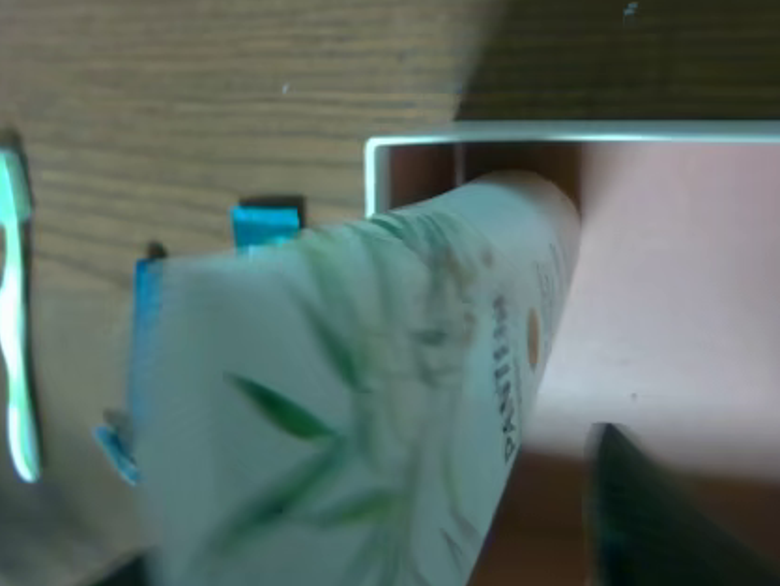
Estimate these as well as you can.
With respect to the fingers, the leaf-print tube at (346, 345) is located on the left.
